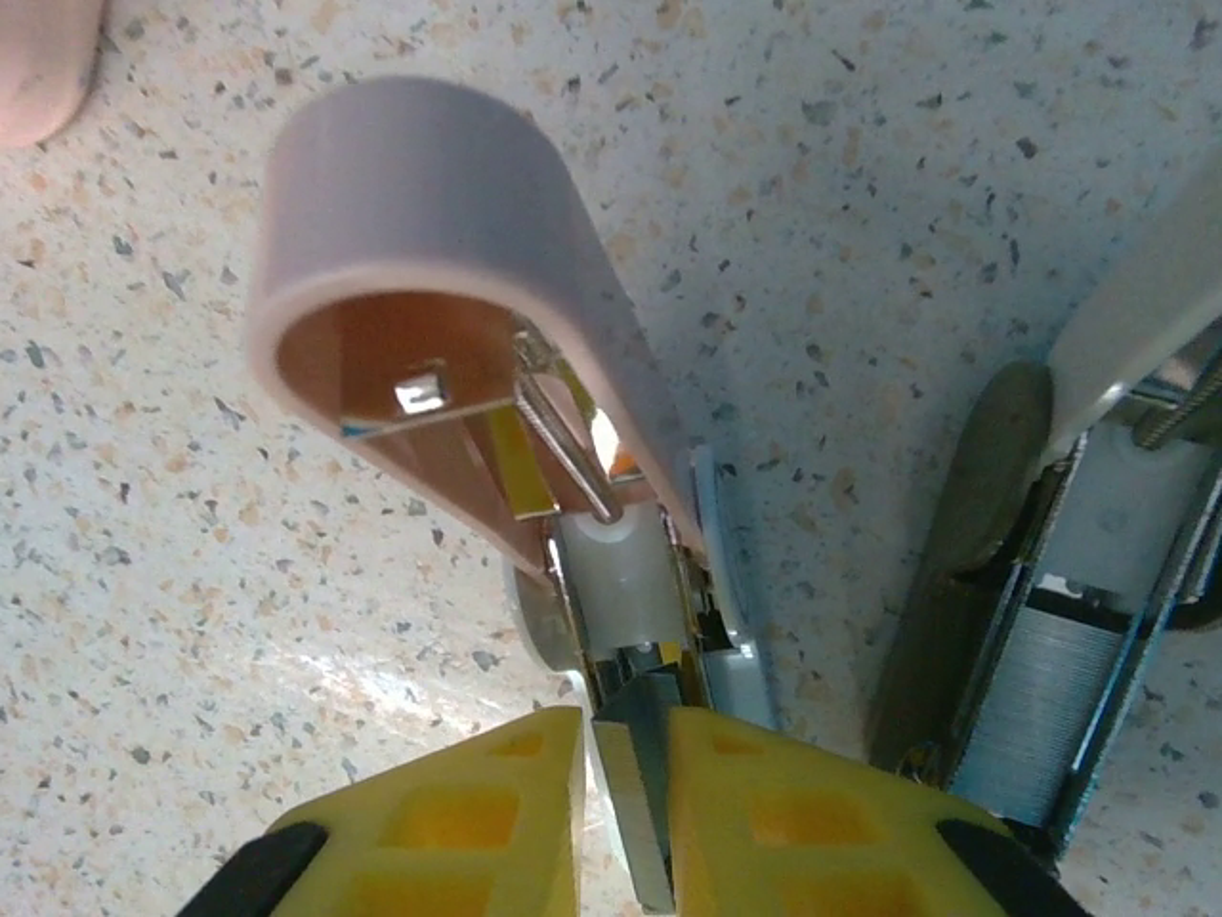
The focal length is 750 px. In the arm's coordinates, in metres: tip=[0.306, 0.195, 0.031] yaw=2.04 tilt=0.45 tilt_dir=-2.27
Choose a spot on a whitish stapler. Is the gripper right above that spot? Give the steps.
Whitish stapler: at (1075, 533)
Going straight down, the gripper lands at: (624, 744)
Offset right in the image: about 0.052 m
Offset up in the image: about 0.027 m
Image right, in the arm's axes = (cos(yaw), sin(yaw)) = (cos(2.04), sin(2.04)) = (-0.452, 0.892)
Image up, in the arm's axes = (-sin(yaw), cos(yaw)) = (-0.892, -0.452)
Move = offset right * image right + offset up * image up = 0.052 * (-0.452, 0.892) + 0.027 * (-0.892, -0.452) = (-0.048, 0.034) m
Target = tip + move = (0.306, 0.195) + (-0.048, 0.034) = (0.258, 0.229) m
Length of the move = sqrt((-0.048)^2 + 0.034^2) = 0.059 m
Lined up (within 0.02 m)? 0.059 >= 0.02, so no
